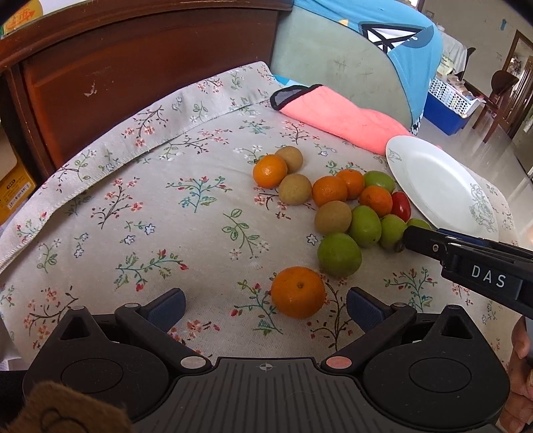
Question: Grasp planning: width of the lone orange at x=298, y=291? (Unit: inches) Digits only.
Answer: 1.4

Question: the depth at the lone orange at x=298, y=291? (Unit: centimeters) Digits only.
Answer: 14.3

